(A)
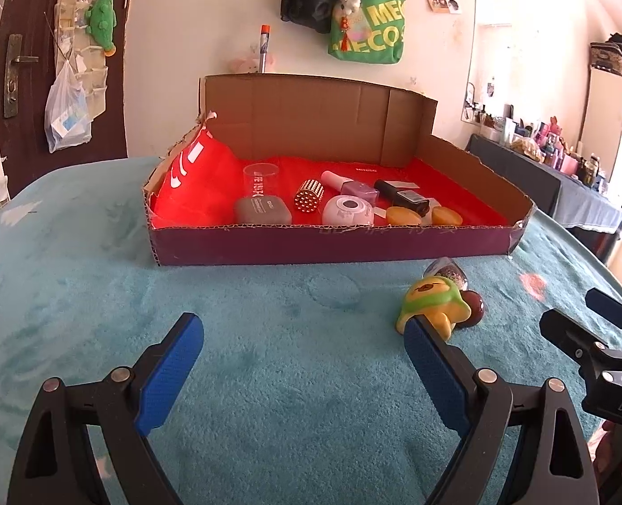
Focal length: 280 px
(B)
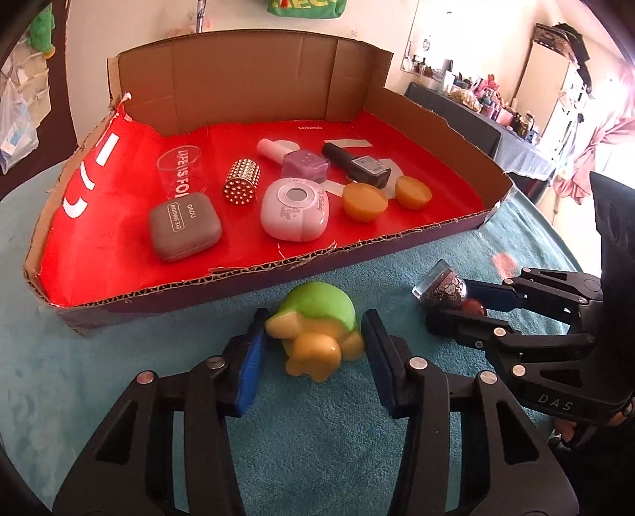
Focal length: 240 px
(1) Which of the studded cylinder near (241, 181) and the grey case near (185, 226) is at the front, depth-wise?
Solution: The grey case
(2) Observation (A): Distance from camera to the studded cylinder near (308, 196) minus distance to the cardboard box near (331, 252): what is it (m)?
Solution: 0.058m
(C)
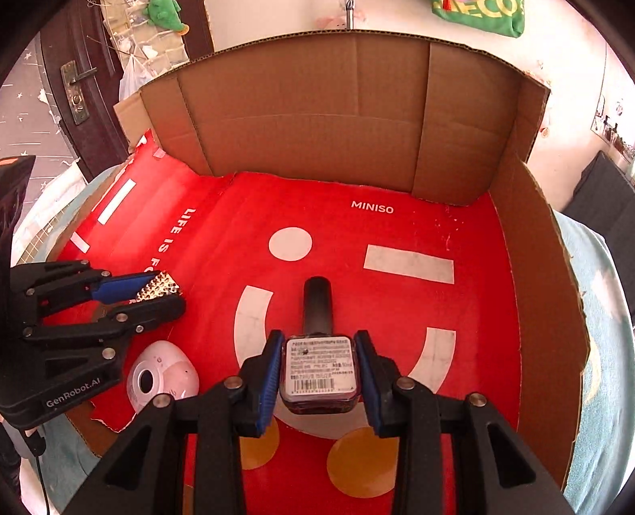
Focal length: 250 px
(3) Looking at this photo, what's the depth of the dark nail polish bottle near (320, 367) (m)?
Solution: 0.097m
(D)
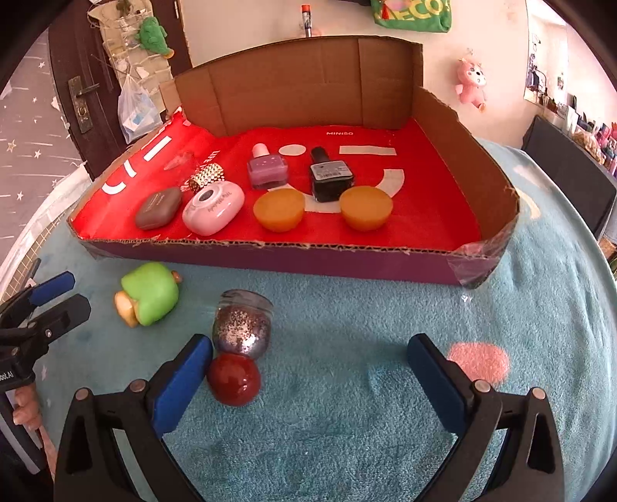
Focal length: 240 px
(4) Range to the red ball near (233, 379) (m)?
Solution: 0.093m
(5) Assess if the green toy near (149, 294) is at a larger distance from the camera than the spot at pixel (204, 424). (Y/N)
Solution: Y
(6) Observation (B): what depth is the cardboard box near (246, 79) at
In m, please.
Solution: 0.243m
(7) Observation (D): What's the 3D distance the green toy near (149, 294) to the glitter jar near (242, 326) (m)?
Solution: 0.070m
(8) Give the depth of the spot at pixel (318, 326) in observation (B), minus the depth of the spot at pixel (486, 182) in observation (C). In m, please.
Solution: -0.061m
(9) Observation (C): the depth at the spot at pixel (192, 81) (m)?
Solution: 0.159m
